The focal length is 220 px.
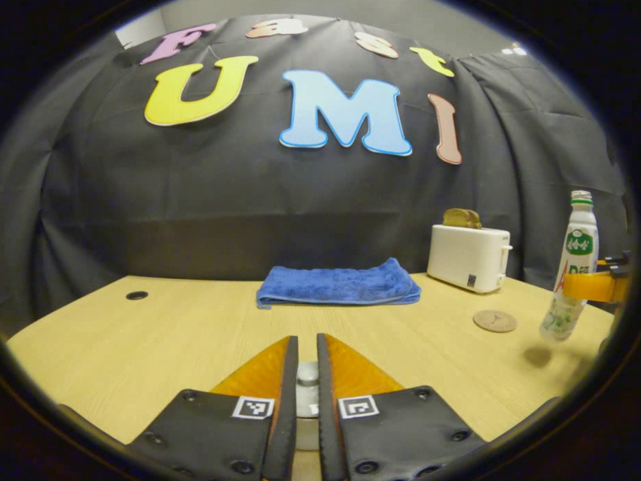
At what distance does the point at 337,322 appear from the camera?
35.5 cm

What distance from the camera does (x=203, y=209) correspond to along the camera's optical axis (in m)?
0.482

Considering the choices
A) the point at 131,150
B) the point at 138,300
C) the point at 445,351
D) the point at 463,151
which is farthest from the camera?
the point at 463,151

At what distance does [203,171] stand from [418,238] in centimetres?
63.3

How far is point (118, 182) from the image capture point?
40.1 cm

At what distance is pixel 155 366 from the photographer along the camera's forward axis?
17.5 cm

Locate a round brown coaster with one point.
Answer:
(495, 320)

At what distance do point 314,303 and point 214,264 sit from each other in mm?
296

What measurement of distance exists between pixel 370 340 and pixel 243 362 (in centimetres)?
18.6

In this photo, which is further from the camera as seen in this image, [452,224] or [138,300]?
[452,224]

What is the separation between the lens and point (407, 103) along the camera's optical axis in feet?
1.805

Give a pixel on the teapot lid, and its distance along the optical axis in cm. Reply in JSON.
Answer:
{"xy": [307, 373], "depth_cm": 8.7}

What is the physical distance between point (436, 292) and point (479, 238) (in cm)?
18.1

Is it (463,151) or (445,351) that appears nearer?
(445,351)

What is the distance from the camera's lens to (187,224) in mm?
482

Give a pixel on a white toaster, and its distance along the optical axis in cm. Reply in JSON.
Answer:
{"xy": [468, 258], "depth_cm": 45.6}

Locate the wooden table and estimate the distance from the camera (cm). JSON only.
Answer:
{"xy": [150, 342], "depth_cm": 22.6}

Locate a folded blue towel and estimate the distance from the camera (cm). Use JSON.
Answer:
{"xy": [337, 285], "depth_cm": 46.5}

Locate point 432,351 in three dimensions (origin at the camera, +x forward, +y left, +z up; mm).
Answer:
(248, -165, -177)

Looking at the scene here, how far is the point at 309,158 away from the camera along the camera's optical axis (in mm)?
516

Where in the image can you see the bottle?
[573,265]

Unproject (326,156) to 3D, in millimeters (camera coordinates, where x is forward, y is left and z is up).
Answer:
(523, -17, 243)

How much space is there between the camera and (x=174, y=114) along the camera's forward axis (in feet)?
1.343
